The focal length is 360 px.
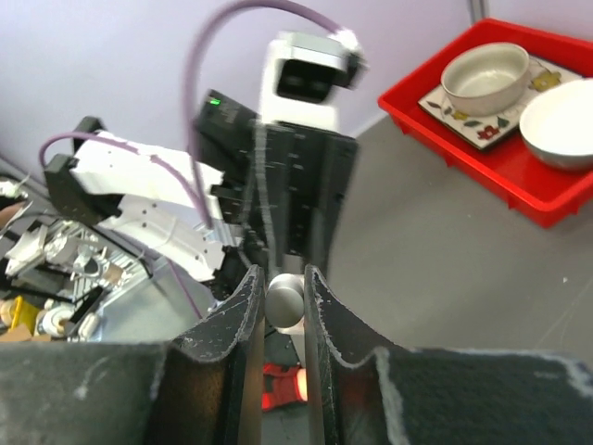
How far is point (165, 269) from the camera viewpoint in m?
0.936

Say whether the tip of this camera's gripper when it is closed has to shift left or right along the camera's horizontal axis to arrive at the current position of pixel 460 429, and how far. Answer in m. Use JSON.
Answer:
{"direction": "right", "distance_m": 0.017}

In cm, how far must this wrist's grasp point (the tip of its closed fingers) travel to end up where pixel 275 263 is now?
7.8

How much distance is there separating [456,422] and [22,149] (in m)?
0.880

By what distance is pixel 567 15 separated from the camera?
0.644m

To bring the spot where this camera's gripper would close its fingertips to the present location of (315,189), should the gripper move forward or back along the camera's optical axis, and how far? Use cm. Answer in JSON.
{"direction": "forward", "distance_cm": 11.9}

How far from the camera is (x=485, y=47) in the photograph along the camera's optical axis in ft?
2.283

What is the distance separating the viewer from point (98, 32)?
2.046 feet

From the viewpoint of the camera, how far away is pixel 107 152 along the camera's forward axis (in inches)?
16.60

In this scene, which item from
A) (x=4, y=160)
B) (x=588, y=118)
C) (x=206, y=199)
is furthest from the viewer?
(x=4, y=160)

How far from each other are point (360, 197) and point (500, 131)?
0.280 m

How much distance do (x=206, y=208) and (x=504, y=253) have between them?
0.451m

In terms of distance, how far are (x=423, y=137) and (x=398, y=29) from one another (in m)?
0.299

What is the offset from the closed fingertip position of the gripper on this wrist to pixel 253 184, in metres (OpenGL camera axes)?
(-0.027, 0.049, -0.110)

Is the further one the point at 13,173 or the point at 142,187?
the point at 13,173

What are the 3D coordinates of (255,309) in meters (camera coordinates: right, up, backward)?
(-0.011, -0.023, -0.098)

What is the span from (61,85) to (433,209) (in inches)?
28.07

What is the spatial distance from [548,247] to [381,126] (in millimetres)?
449

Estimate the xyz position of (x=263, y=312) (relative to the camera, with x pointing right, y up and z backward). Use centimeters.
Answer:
(-0.9, -2.3, -9.5)

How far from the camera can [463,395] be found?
0.032m

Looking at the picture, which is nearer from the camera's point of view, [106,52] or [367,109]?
[106,52]

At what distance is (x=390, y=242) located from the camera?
66.5 centimetres

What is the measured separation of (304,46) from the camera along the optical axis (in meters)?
0.223

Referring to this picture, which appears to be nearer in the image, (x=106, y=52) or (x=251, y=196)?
(x=251, y=196)

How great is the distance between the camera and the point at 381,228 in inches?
27.19

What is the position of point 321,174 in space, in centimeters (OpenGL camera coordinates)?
(1.8, 3.6, -26.0)

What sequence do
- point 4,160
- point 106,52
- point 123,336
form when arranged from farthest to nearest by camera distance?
point 123,336 → point 4,160 → point 106,52
